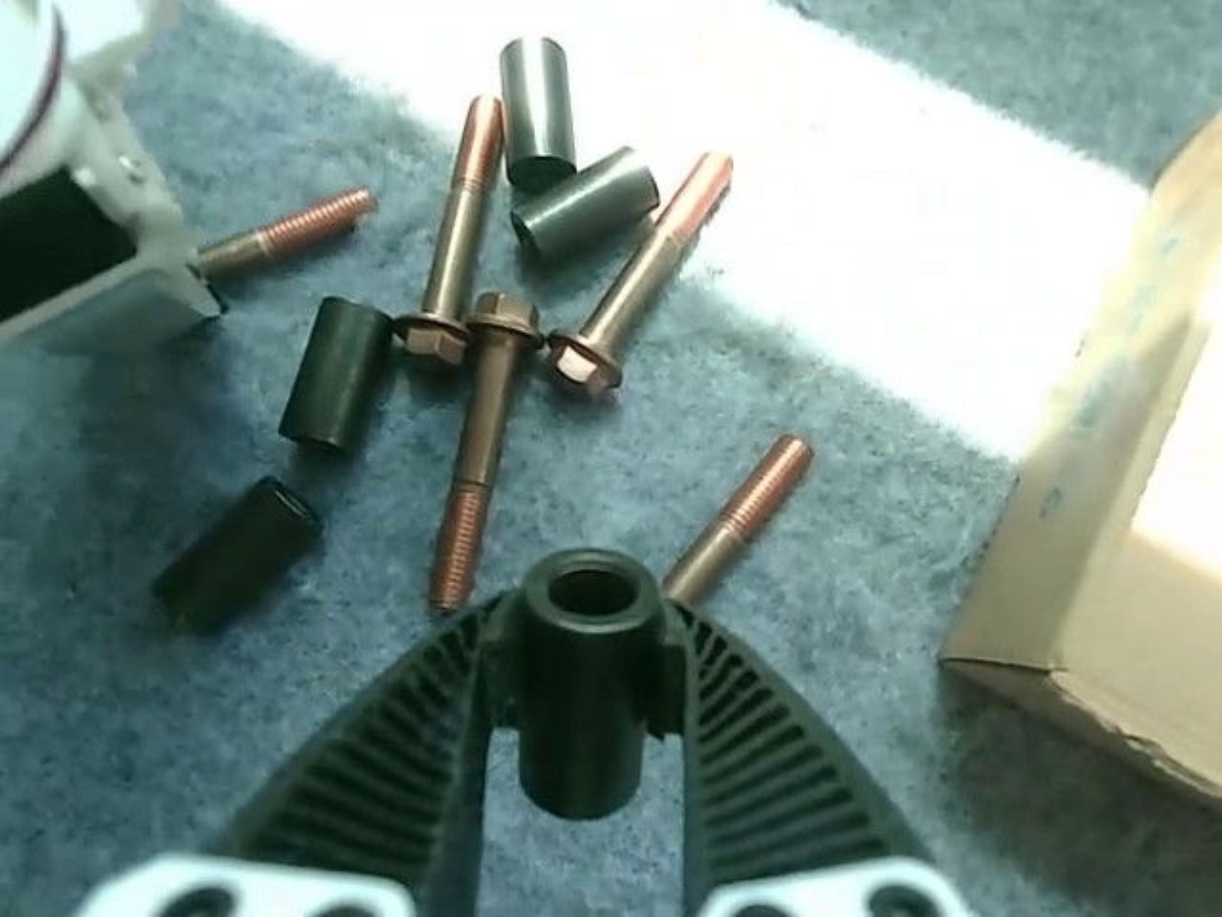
**Question:** What is the true length of the short black cylindrical sleeve, not its size in pixels (mm)?
**Answer:** It's 38 mm long.

**Question:** I'm about to grab the short black cylindrical sleeve. How wide is it (mm)?
**Answer:** Maybe 18 mm.

**Question:** How far into the scene is the short black cylindrical sleeve, counting from the camera (mm)?
**Answer:** Roughly 115 mm from the viewpoint.

